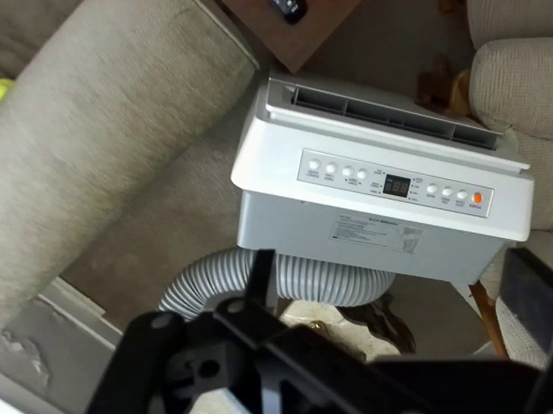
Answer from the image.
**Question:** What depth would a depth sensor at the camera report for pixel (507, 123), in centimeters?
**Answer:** 96.0 centimetres

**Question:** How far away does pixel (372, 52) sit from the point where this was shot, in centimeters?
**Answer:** 135.2 centimetres

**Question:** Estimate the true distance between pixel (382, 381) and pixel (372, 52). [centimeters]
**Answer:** 141.4 centimetres

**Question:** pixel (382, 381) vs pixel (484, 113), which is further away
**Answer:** pixel (484, 113)

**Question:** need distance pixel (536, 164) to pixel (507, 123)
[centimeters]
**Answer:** 13.3 centimetres

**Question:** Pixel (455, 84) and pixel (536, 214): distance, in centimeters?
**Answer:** 39.2 centimetres

